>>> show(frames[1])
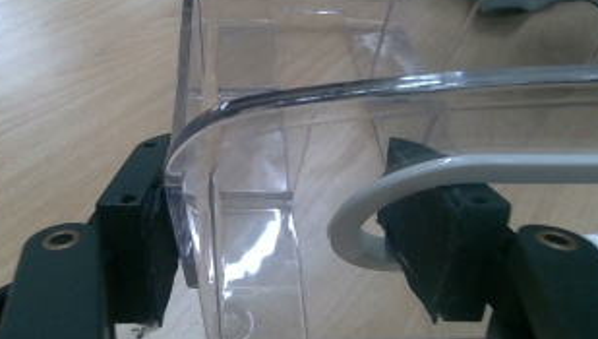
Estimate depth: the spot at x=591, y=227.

The camera is 9 inches from the spot at x=591, y=227.

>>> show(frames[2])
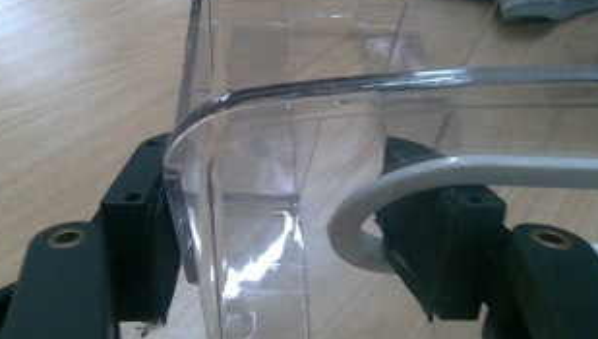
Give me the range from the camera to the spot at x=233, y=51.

It's about 12 inches away.

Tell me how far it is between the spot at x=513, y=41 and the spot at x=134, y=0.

Somewhere around 12 inches.

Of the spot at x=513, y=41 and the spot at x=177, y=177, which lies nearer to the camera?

The spot at x=177, y=177 is closer to the camera.

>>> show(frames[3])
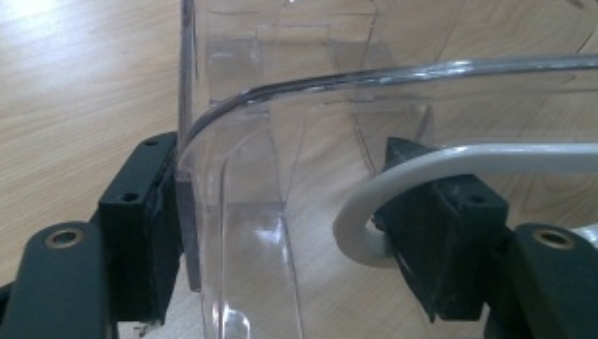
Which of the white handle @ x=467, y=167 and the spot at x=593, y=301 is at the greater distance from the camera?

The white handle @ x=467, y=167 is further.

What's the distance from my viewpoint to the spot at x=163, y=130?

It's about 10 inches away.

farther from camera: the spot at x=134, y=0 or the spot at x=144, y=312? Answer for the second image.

The spot at x=134, y=0 is the farther one.

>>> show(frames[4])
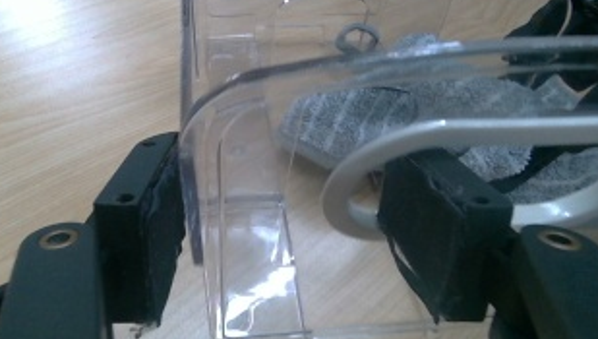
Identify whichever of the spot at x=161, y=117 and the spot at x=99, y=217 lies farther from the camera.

The spot at x=161, y=117.

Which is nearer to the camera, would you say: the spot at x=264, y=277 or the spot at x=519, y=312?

The spot at x=519, y=312 is closer.

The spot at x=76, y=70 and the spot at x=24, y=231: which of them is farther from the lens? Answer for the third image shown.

The spot at x=76, y=70.

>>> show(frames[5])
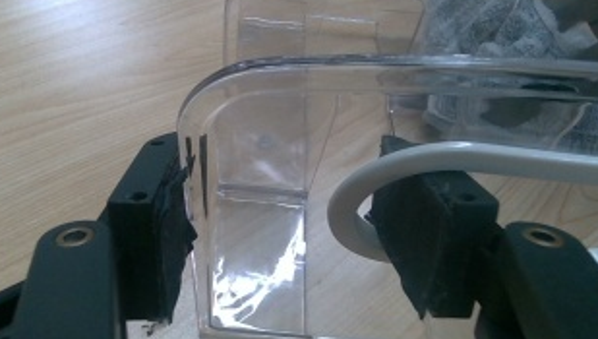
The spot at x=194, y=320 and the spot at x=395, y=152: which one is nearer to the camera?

The spot at x=395, y=152, by the look of it.

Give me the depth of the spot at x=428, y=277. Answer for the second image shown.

I'd say 4 inches.

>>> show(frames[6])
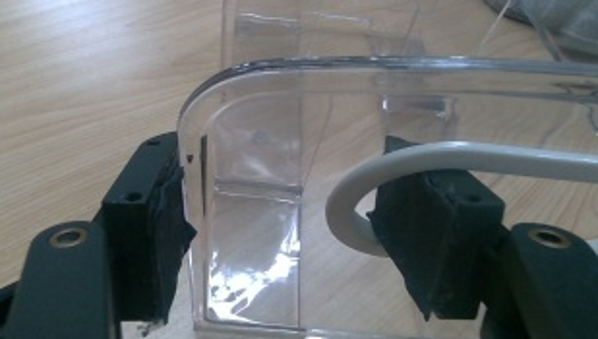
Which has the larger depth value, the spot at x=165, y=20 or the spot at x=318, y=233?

The spot at x=165, y=20 is the more distant one.

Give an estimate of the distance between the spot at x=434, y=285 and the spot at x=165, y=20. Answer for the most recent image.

I get 11 inches.

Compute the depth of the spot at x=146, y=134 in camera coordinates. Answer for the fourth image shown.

Roughly 10 inches.

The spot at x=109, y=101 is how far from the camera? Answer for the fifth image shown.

Estimated at 10 inches.

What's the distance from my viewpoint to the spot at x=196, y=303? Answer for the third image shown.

Approximately 7 inches.

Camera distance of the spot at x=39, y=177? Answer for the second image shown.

Approximately 8 inches.

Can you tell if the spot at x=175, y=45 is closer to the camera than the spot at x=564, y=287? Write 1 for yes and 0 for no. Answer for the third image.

0

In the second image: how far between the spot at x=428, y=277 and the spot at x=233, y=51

Roughly 10 inches in a straight line.

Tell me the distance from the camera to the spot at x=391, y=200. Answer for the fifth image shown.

Around 4 inches.

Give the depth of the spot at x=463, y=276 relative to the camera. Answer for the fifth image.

3 inches or so.

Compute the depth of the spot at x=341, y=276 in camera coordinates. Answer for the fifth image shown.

Roughly 8 inches from the viewpoint.

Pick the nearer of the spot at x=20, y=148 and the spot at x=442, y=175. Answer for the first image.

The spot at x=442, y=175 is in front.

